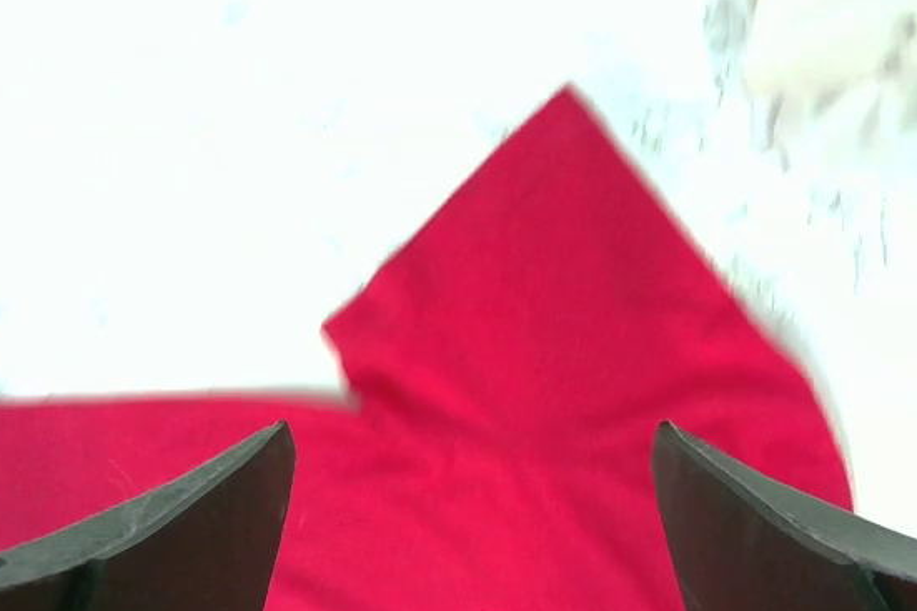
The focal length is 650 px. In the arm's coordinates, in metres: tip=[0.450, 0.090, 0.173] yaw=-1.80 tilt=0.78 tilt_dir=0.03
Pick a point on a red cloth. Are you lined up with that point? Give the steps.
Red cloth: at (475, 596)
Where the gripper would land, going straight down: (556, 359)
Offset right in the image ≈ -0.041 m
Offset up in the image ≈ -0.123 m
Image right, in the arm's axes = (cos(yaw), sin(yaw)) = (cos(-1.80), sin(-1.80)) = (-0.227, -0.974)
Image up, in the arm's axes = (-sin(yaw), cos(yaw)) = (0.974, -0.227)
Move = offset right · image right + offset up · image up = -0.041 · (-0.227, -0.974) + (-0.123) · (0.974, -0.227) = (-0.110, 0.068) m
Target = tip + move = (0.450, 0.090) + (-0.110, 0.068) = (0.340, 0.158) m
Length of the move = √((-0.110)² + 0.068²) = 0.129 m
Lined up (within 0.02 m)? 0.129 ≥ 0.02, so no
